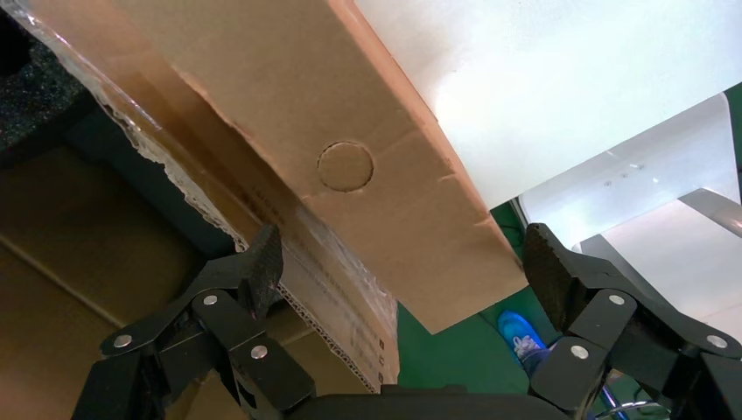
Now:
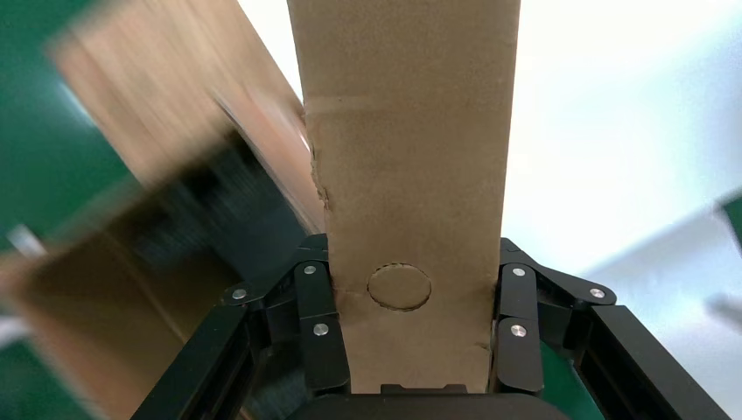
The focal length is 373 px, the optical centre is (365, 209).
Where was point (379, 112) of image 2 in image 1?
moved
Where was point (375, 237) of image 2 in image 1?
moved
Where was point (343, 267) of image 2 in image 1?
moved
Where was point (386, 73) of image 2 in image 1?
out of view
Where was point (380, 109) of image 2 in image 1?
moved
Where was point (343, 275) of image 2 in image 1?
moved
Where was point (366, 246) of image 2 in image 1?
moved
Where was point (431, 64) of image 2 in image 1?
out of view
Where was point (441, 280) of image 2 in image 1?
moved
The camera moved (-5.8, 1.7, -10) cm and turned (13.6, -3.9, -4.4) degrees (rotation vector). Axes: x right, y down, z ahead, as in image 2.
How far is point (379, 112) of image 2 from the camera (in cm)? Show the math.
In image 1: it moved, so can't triangulate
Depth by eye ≈ 10.0 cm
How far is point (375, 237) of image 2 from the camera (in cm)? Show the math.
In image 1: it moved, so can't triangulate
Depth by eye ≈ 11.4 cm
